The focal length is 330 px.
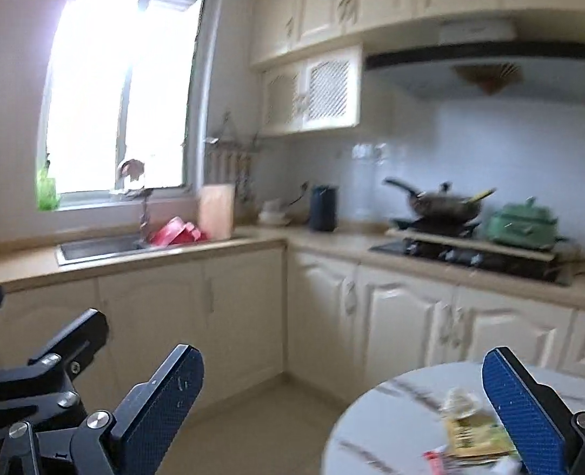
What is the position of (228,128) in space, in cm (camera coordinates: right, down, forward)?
(-38.7, -63.4, 187.1)

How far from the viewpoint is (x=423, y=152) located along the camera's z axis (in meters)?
1.585

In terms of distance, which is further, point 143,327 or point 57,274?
point 143,327

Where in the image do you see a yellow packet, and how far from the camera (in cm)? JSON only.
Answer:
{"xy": [474, 439], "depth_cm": 34.9}

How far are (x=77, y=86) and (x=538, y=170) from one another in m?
2.336

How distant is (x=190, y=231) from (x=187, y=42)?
4.189 ft

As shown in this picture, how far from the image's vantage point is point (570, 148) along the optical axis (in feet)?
3.450

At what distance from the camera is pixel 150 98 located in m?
1.682

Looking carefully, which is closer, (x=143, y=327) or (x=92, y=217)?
(x=143, y=327)

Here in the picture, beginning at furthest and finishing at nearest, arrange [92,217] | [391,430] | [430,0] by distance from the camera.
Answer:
[92,217]
[430,0]
[391,430]

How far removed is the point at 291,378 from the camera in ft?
5.406

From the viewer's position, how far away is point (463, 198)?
45.11 inches

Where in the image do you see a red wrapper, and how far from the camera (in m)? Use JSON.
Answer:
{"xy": [445, 471], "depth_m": 0.303}

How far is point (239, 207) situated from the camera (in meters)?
1.989

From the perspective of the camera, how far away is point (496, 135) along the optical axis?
4.266 ft

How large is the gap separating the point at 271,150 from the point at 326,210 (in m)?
0.662

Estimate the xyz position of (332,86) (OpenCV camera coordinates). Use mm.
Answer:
(184, -780, 1589)

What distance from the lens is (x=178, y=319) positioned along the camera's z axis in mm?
1173

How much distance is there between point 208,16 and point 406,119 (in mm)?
1414
